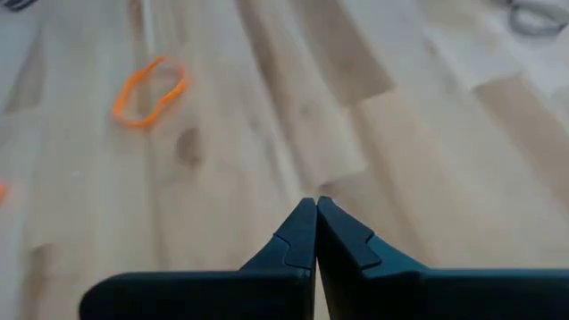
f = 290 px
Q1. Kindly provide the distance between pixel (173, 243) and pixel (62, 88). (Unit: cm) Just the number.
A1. 18.1

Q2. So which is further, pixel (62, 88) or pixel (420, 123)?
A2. pixel (62, 88)

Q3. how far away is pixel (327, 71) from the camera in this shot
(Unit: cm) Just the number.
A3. 21.8

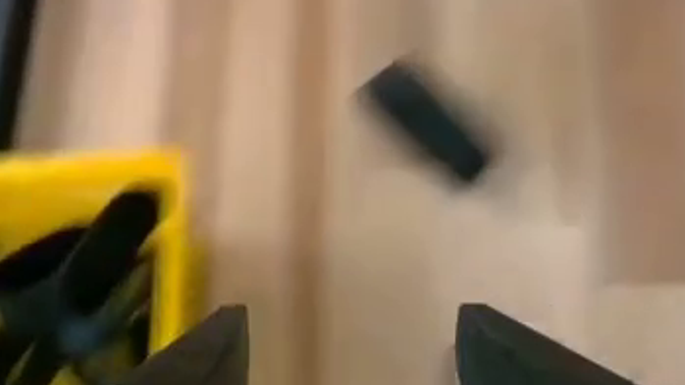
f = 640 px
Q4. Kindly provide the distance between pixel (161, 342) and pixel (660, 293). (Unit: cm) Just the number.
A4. 16.3

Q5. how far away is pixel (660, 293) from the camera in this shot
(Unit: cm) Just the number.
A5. 21.6

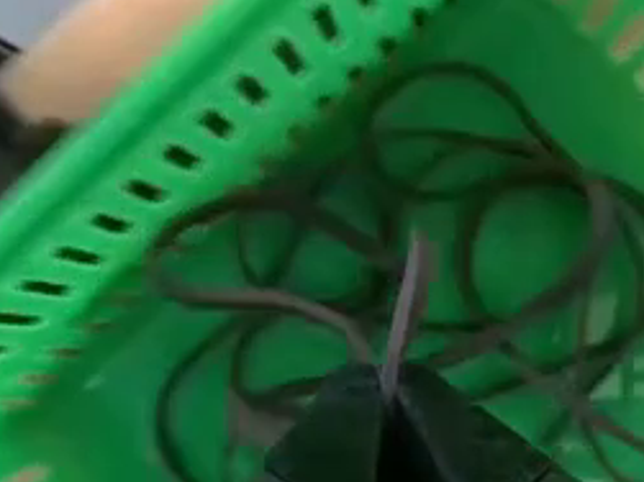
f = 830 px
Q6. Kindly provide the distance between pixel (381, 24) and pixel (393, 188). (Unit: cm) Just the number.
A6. 3.2

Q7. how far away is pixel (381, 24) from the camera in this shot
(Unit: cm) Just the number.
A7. 13.1

